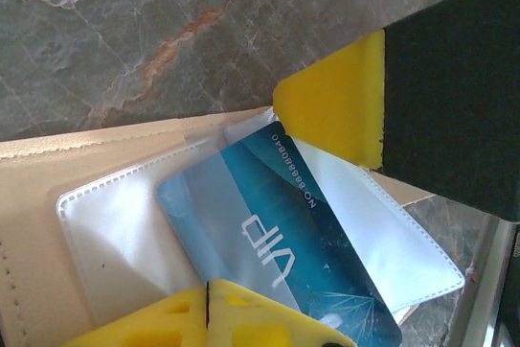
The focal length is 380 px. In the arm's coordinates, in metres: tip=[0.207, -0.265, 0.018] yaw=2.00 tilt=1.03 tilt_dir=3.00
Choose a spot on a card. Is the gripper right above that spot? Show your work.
Card: at (281, 240)
Going straight down, the gripper lands at: (182, 303)
Offset right in the image ~ 0.023 m
Offset up in the image ~ 0.017 m
Image right, in the arm's axes = (cos(yaw), sin(yaw)) = (cos(2.00), sin(2.00)) = (-0.416, 0.909)
Image up, in the arm's axes = (-sin(yaw), cos(yaw)) = (-0.909, -0.416)
Move = offset right * image right + offset up * image up = 0.023 * (-0.416, 0.909) + 0.017 * (-0.909, -0.416) = (-0.025, 0.014) m
Target = tip + move = (0.207, -0.265) + (-0.025, 0.014) = (0.182, -0.251) m
Length of the move = sqrt((-0.025)**2 + 0.014**2) = 0.029 m
Lined up (within 0.02 m)? 0.029 >= 0.02, so no
